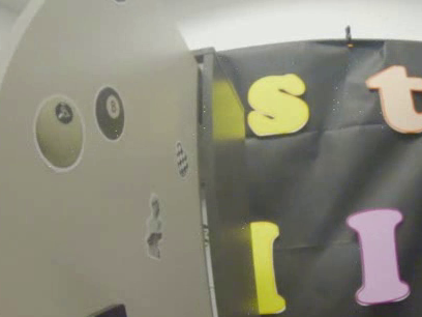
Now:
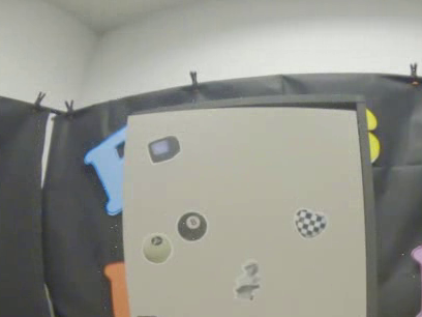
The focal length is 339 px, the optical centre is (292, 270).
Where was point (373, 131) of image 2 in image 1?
[301, 95]
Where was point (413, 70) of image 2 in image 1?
[347, 33]
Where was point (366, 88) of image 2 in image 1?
[296, 55]
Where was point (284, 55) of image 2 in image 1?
[220, 35]
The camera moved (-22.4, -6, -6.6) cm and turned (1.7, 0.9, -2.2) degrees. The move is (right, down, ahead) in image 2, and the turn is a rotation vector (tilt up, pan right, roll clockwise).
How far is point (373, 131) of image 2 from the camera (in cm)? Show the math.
In image 1: (301, 95)
Lens distortion: too large to triangulate
Estimated depth: about 100.4 cm
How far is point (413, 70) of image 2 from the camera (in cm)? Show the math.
In image 1: (347, 33)
Lens distortion: too large to triangulate
Estimated depth: about 96.2 cm
